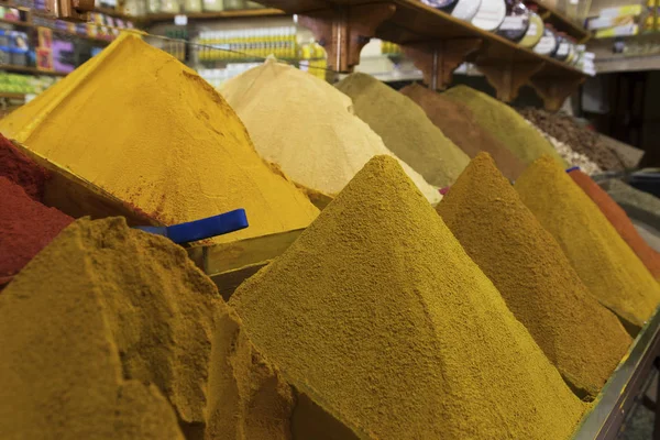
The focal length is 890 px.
Please identify which of the cream colored spice mound at <307, 127> and the olive green spice cone at <534, 276> is nearest the camera.
the olive green spice cone
Which one is more in the foreground, the point at <167, 290> or the point at <167, 201>?
the point at <167, 290>
What depth does the camera see the point at <578, 364> at? A rough figure will do.
4 ft
What's the spatial distance between the point at <167, 201> and the olive green spice cone at <534, 276>? A rough figure will do.
2 ft
Quick one: depth of the point at <362, 235>? A rough figure will do.
4 ft
Judging from the image, how far is the point at <167, 290> from the point at <578, 364>? A rough figure will do.
2 ft
